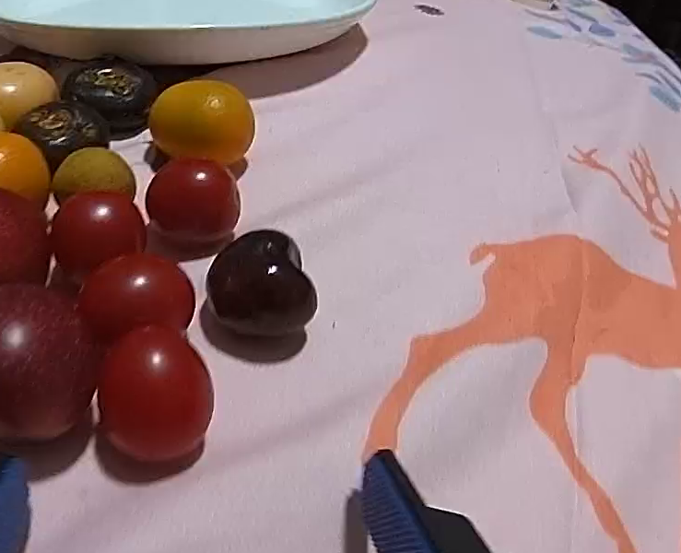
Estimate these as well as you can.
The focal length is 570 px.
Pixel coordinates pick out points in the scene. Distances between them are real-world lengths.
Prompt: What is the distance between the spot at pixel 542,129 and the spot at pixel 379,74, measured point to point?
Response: ~97 millimetres

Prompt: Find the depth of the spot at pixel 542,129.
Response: ~298 millimetres

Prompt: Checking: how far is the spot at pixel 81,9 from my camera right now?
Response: ~315 millimetres

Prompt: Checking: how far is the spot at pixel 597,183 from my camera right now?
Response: ~265 millimetres

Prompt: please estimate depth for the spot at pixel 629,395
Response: ~176 millimetres

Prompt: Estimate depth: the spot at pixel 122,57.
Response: ~240 millimetres

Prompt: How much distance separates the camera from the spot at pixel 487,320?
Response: ~183 millimetres

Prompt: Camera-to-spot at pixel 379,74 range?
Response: ~309 millimetres

